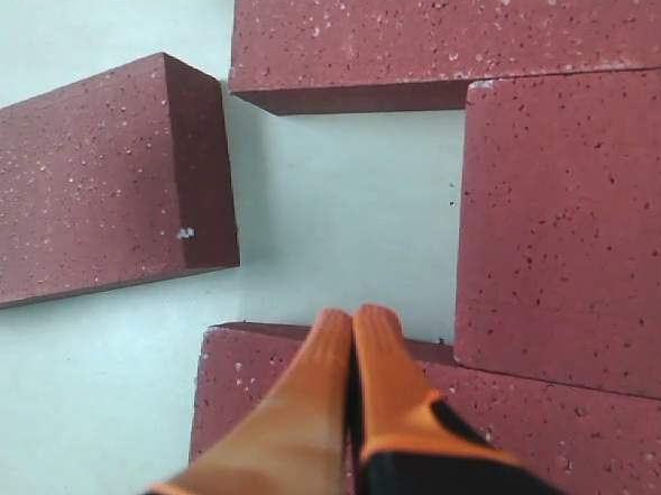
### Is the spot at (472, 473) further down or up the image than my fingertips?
Down.

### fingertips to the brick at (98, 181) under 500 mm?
Yes.

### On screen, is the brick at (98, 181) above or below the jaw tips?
Above.

